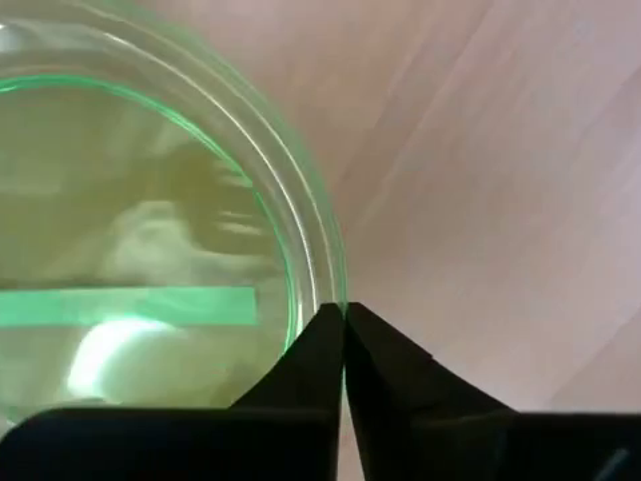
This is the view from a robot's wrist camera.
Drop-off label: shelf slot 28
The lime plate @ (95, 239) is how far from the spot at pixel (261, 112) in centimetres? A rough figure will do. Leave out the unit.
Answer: 6
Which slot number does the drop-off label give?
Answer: Slot 28
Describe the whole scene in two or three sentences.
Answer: A shiny, see-through green round dish or plate sits at the left on a pale wood-look surface, with light reflecting off it. The dark tips of a gripper reach in from the bottom, close to the dish's rim. The rest of the surface on the right is bare.
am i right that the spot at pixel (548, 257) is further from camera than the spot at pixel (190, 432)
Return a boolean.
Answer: true
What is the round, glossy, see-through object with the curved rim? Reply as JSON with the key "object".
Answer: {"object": "green transparent dish or plate"}
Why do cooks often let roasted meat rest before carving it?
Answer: Resting helps the meat hold on to its juices when it is cut.
